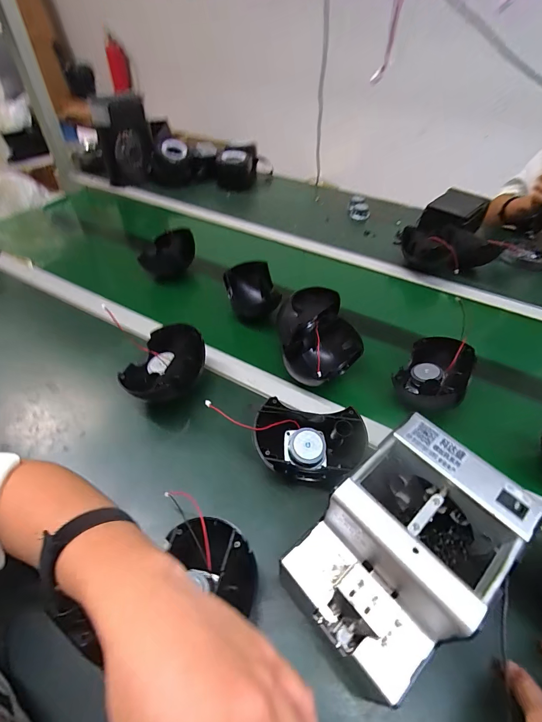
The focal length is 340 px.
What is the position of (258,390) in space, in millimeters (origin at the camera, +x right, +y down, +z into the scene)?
(-19, 47, 537)

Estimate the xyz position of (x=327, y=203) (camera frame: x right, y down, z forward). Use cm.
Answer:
(17.3, -47.8, 103.7)

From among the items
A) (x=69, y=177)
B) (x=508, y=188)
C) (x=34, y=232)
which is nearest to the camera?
(x=508, y=188)

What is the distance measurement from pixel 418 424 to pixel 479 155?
1868 mm

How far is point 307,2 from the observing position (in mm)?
625

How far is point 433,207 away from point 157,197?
0.789m

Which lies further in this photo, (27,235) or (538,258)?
(27,235)

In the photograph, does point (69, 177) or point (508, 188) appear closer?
point (508, 188)

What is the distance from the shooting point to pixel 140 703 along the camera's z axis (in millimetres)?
165

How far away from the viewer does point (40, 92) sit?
1.041 meters

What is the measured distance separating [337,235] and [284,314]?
57.0 centimetres

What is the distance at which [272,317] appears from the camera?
62.9 cm

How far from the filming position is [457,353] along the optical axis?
1.634 ft

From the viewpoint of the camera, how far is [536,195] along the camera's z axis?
770 millimetres

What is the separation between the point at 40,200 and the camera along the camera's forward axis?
3.720 ft

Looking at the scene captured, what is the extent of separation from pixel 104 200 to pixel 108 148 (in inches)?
5.98

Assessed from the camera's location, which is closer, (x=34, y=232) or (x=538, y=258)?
(x=538, y=258)

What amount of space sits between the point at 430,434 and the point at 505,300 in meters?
0.536

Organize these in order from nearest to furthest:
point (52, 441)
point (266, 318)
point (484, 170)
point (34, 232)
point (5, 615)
point (5, 615) < point (52, 441) < point (266, 318) < point (34, 232) < point (484, 170)

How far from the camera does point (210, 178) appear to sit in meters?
1.092

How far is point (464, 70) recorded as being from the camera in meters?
1.251

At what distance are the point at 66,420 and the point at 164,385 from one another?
172mm

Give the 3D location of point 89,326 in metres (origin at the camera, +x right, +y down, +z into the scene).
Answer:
(-0.344, -0.066, 0.647)
